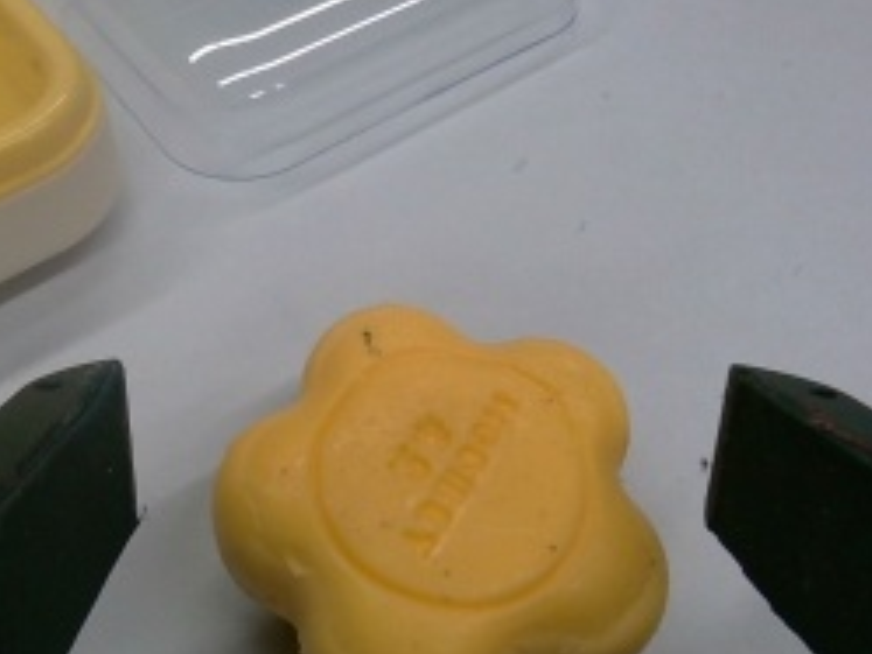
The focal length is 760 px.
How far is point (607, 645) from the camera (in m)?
0.097
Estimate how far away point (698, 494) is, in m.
0.139
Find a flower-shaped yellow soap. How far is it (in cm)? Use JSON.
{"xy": [436, 533], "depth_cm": 9.8}
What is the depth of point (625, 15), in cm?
21.3
